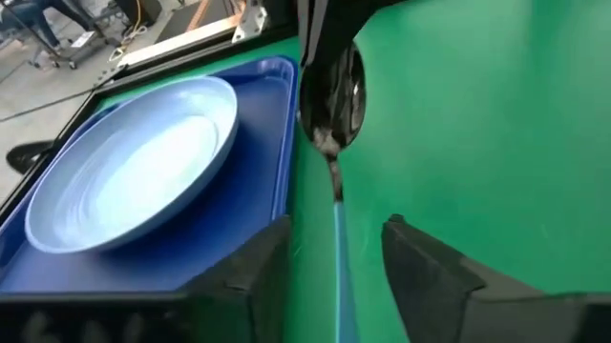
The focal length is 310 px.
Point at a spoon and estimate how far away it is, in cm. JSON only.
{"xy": [331, 91], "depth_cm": 16.5}
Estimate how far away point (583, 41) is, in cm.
25.3
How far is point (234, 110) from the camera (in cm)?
30.6
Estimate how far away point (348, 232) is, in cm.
21.9
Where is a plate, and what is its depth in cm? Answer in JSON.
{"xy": [138, 166], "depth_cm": 35.0}
